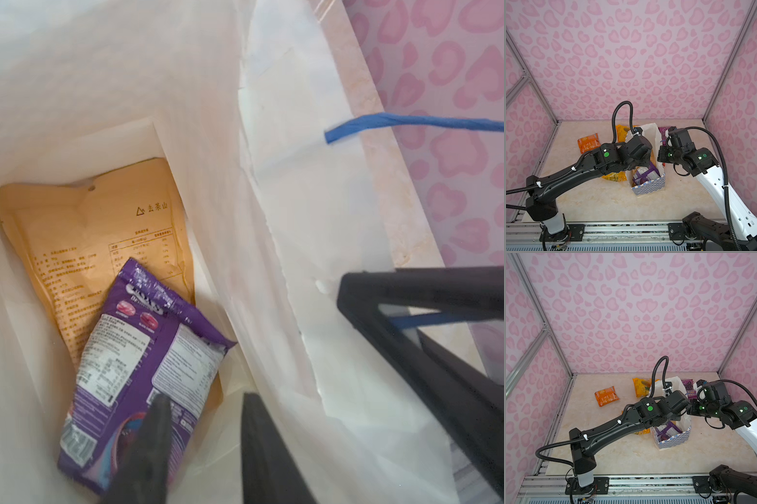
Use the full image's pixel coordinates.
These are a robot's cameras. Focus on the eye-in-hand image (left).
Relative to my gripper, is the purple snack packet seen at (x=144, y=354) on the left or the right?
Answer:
left
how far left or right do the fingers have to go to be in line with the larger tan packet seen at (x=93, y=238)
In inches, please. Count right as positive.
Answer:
-4.2
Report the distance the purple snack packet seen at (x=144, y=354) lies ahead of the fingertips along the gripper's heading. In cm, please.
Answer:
13.9
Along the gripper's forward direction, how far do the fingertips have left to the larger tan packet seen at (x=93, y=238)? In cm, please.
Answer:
22.4
